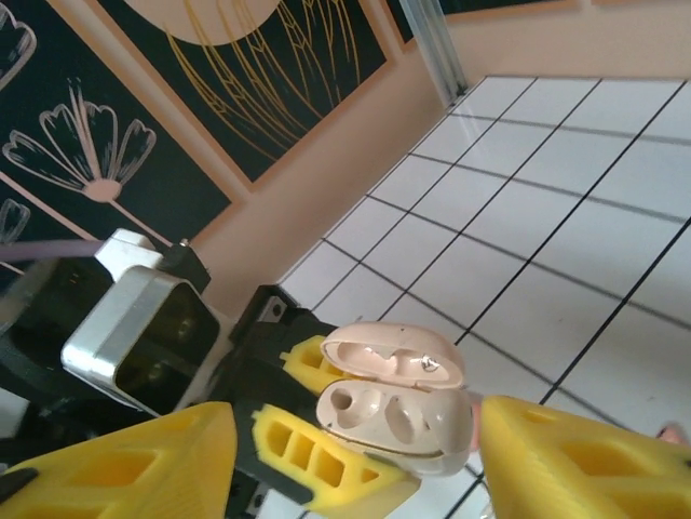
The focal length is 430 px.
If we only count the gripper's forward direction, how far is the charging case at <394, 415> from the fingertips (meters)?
0.037
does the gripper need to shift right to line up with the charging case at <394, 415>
yes
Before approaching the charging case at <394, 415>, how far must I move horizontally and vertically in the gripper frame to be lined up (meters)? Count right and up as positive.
0.014, -0.037
